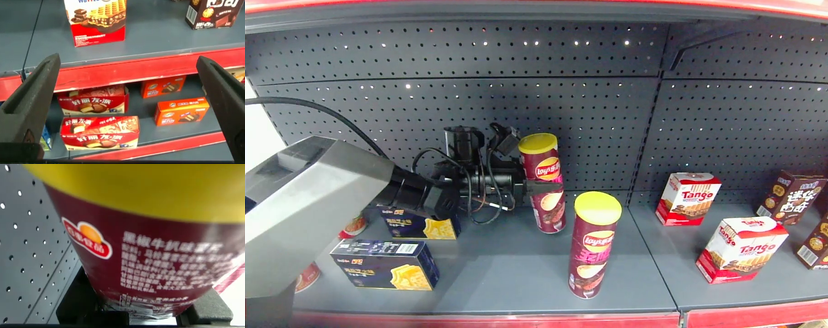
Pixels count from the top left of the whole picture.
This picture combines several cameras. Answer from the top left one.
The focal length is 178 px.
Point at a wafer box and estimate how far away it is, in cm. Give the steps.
Position in the image: (98, 5)
Opposite edges: (65, 7), (126, 7)
Span in pixels = 126 − 65 = 61 px
True span ≈ 9.8 cm
Distance from the camera = focal length × true span / span in pixels = 178 × 9.8 / 61 = 28.6 cm
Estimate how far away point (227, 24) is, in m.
0.364
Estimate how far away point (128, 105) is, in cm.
67.2
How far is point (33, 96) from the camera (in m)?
0.082
